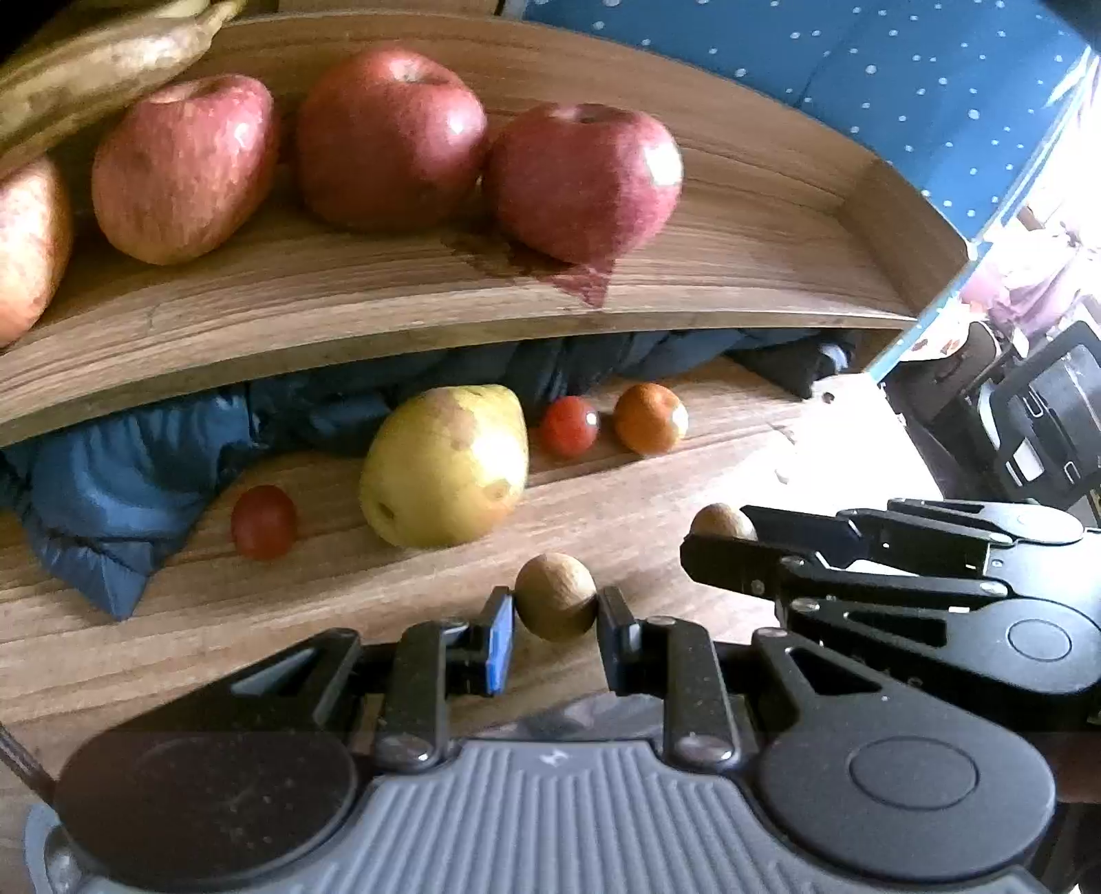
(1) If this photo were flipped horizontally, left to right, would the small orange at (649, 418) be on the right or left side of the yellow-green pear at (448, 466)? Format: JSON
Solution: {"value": "left"}
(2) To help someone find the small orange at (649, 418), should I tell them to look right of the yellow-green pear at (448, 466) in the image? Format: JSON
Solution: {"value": "yes"}
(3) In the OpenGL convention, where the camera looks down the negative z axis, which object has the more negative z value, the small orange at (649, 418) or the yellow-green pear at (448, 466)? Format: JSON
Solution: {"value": "the small orange"}
